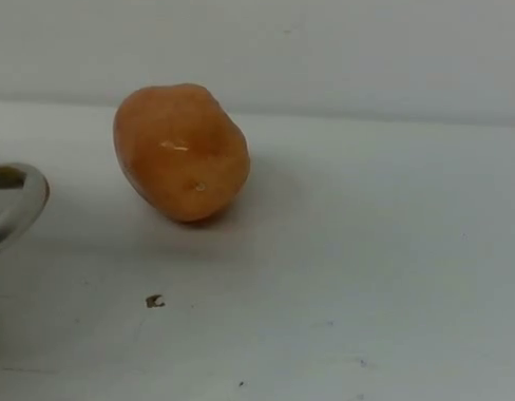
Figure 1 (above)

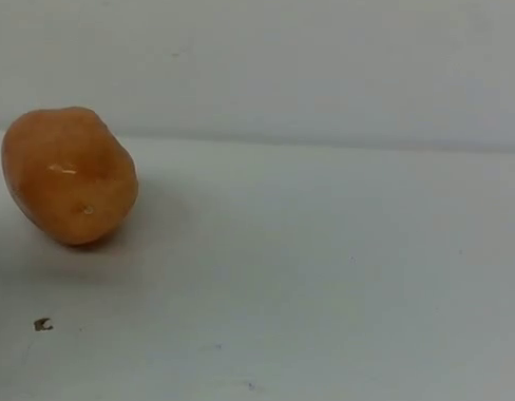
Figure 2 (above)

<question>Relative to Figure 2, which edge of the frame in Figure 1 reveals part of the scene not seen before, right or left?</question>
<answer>Left.</answer>
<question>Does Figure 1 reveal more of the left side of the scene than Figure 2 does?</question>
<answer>Yes.</answer>
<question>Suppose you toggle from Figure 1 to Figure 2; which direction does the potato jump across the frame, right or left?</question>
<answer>Left.</answer>
